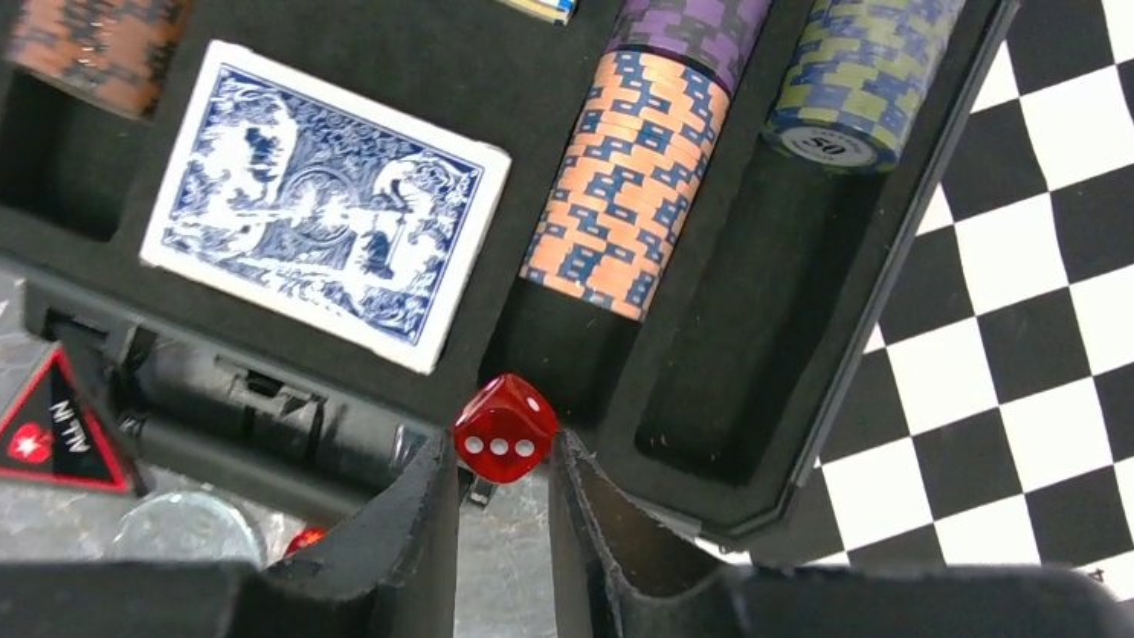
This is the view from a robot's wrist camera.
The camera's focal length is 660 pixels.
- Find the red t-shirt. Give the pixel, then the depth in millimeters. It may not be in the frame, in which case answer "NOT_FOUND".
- NOT_FOUND
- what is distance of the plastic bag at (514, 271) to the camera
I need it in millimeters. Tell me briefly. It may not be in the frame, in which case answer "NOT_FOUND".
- NOT_FOUND
